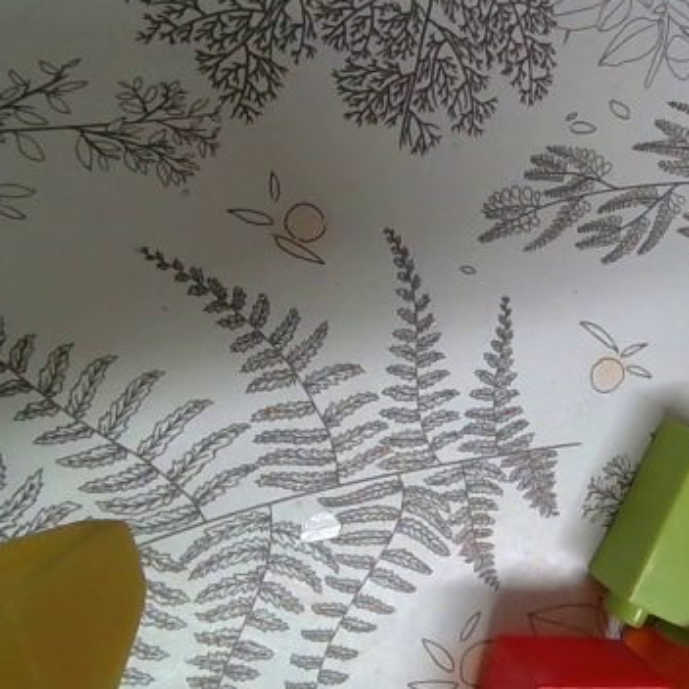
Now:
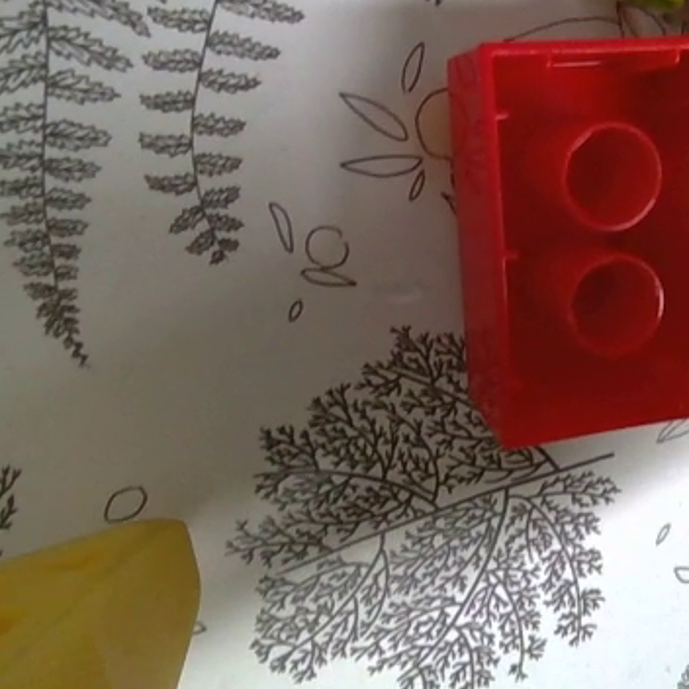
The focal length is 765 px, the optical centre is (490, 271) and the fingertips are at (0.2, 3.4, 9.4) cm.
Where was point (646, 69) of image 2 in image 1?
out of view
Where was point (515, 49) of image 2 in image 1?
[554, 687]
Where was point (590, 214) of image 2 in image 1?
out of view
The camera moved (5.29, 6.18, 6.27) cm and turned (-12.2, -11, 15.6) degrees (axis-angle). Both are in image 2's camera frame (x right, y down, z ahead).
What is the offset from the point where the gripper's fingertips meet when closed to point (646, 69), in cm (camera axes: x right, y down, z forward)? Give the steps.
Same point in image 1: out of view, so can't triangulate
Depth by eye ≈ 9.7 cm
Right of the camera = (x - centre x) × depth / focal length = (646 - 490) × 9.7 / 765 = 2.0 cm
Down from the camera = (y - centre y) × depth / focal length = (69 - 271) × 9.7 / 765 = -2.6 cm
From the fingertips = (right, down, depth) - fingertips = (2.0, -2.6, 9.7) - (0.2, 3.4, 9.4) = (1.8, -6.0, 0.3) cm
Would closing now pinch that exact spot? no
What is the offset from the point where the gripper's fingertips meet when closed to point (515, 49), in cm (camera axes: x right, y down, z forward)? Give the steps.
Same point in image 1: (554, 687)
Lens distortion: small
Corrected for the turn = (554, 687) rotated by (12.2, 11, -15.6) degrees = (779, 461)
Parallax in y = 461 - 49 = 412 px
Pixels from centre = 461 - 271 = 190 px
Depth = (focal length × move down - pixels from centre × move ahead) / parallax = (765 × 6.18 - 190 × 6.27) / 412 = (4727.7 - 1191.3) / 412 = 3536.4 / 412 = 8.6 cm
Right of the camera = (x - centre x) × depth / focal length = (515 - 490) × 8.6 / 765 = 0.3 cm
Down from the camera = (y - centre y) × depth / focal length = (49 - 271) × 8.6 / 765 = -2.5 cm
From the fingertips = (right, down, depth) - fingertips = (0.3, -2.5, 8.6) - (0.2, 3.4, 9.4) = (0.1, -5.9, -0.8) cm
Would closing now pinch that exact spot? no
